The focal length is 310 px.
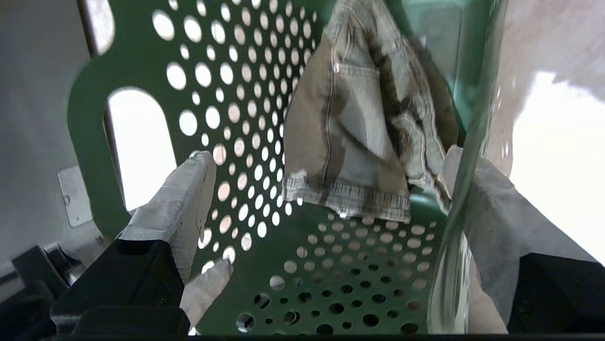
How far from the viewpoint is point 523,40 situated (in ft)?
1.143

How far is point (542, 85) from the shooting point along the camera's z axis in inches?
13.93

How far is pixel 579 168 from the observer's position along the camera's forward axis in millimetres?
361

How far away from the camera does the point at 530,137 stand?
374 mm

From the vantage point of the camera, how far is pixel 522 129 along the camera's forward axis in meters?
0.375

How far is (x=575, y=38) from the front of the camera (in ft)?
1.085

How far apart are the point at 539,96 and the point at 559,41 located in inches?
2.40

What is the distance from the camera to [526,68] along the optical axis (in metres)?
0.355

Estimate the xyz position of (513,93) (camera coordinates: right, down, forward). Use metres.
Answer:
(0.255, -0.095, 0.367)

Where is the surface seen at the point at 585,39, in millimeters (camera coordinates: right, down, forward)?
(307, -143, 328)

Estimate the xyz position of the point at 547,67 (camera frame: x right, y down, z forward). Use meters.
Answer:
(0.282, -0.120, 0.348)

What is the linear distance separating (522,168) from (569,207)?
0.072 meters

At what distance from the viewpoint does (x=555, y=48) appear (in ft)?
1.117

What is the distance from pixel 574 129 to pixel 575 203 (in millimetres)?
93

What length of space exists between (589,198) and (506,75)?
0.590ft

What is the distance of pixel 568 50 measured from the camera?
0.336m
